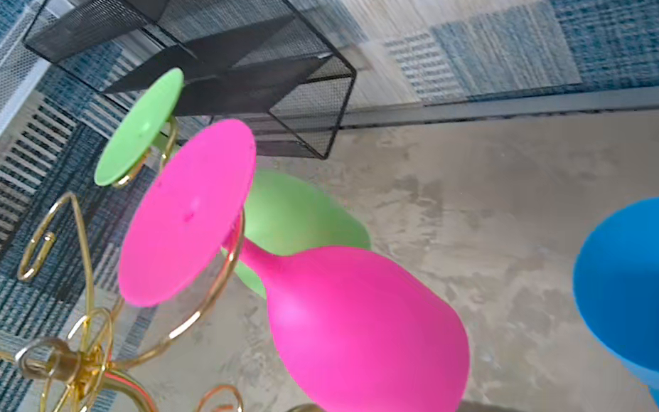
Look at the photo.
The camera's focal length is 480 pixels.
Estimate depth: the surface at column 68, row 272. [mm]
Around 777 millimeters
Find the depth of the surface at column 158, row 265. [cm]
Around 17.5 centimeters
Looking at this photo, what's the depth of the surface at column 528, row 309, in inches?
Around 17.4 inches
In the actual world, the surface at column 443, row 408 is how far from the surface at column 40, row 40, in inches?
Around 23.1 inches
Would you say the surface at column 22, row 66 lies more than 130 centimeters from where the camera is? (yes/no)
No
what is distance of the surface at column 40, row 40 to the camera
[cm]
Around 55.8 centimeters
